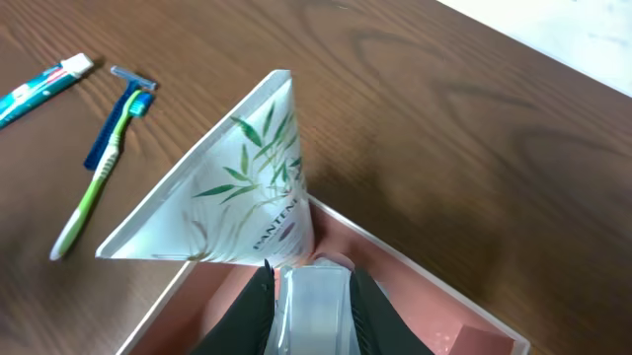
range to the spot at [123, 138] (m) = 0.337
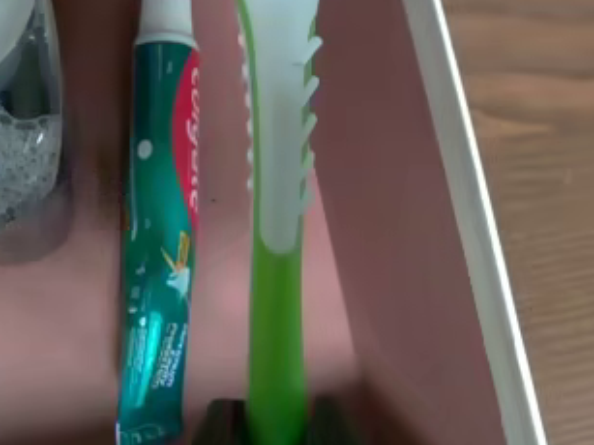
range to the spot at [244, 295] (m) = 0.215
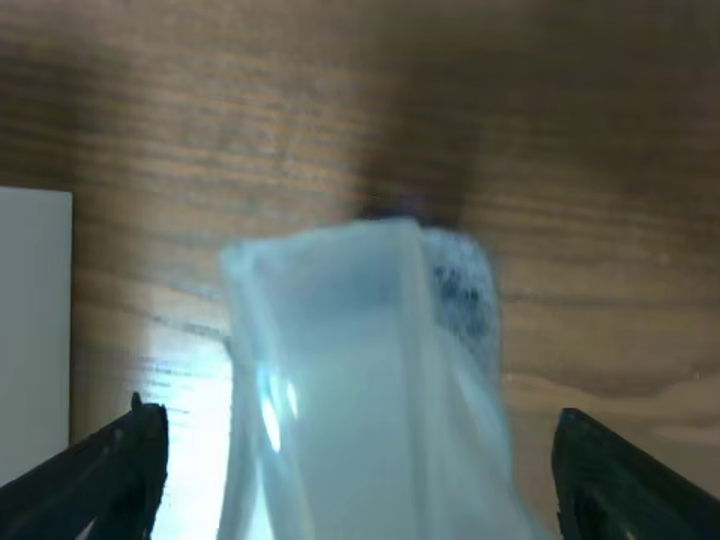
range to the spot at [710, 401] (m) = 0.203
